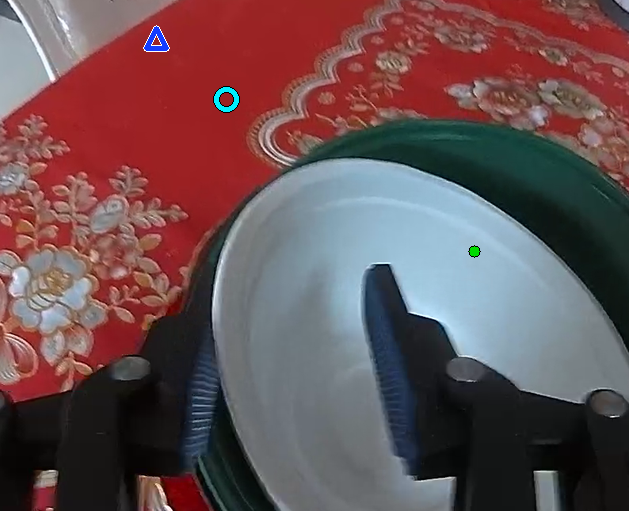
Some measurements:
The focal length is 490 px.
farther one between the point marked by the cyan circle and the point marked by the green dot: The point marked by the cyan circle
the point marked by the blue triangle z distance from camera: 13.8 inches
